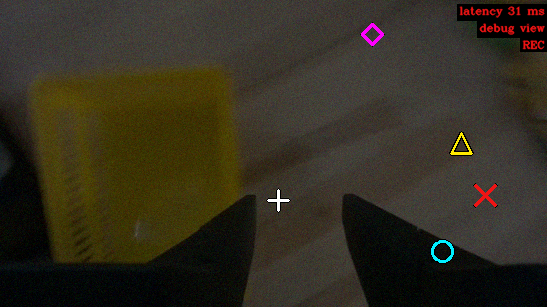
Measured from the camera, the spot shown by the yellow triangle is twenty-four centimetres away.
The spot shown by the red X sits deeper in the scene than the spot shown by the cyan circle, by eighteen centimetres.
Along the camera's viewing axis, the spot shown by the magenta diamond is twenty-two centimetres out.
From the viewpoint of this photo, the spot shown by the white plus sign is twenty-three centimetres away.
